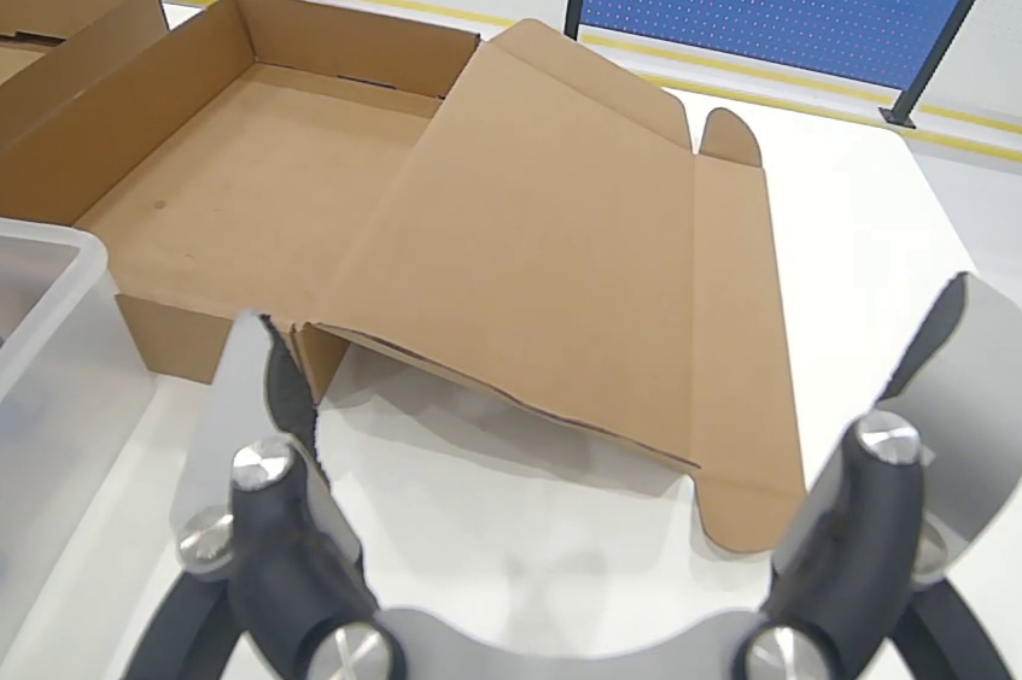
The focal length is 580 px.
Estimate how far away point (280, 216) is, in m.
0.386
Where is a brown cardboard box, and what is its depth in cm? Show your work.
Pixel: (536, 239)
Edge pixels: (59, 106), (783, 332)
Size in the image = sqrt((783 - 59)^2 + (332 - 106)^2) = 758 px
True size ≈ 48.1 cm
Depth = focal length * true size / size in the image = 580 * 48.1 / 758 = 36.8 cm
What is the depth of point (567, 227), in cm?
36.4
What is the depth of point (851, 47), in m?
2.310
